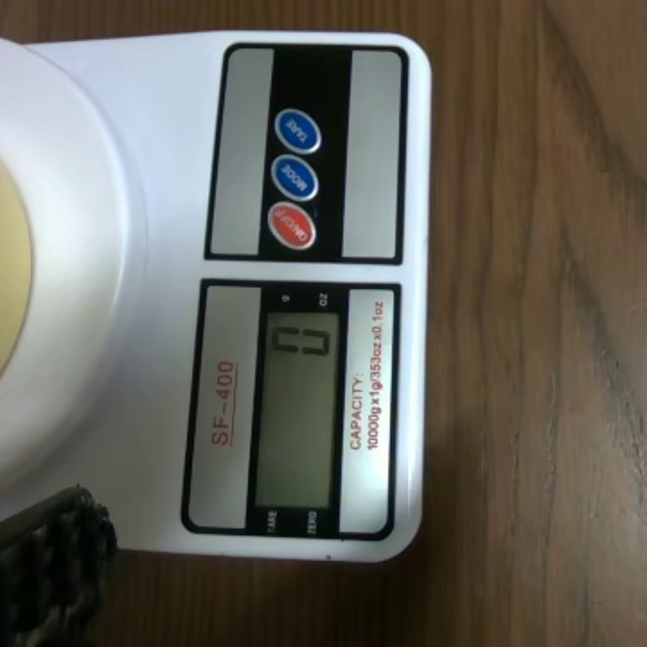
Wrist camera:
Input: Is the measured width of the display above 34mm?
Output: no
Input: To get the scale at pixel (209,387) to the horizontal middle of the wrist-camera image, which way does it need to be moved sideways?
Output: right
